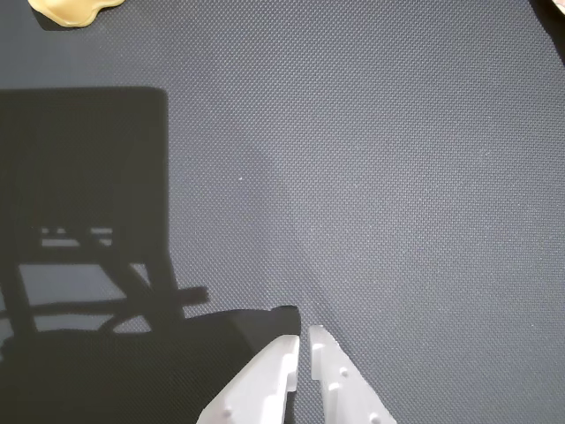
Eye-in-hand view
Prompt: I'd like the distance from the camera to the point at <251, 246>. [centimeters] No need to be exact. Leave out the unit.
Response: 13

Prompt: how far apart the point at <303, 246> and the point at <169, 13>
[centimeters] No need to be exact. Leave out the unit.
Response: 11

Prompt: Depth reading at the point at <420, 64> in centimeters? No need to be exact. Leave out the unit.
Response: 13

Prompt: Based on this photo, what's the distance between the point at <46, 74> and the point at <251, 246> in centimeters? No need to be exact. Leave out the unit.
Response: 11

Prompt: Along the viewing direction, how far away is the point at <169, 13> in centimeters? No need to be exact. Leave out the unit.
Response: 13

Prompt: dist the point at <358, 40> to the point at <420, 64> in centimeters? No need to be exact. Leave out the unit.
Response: 3

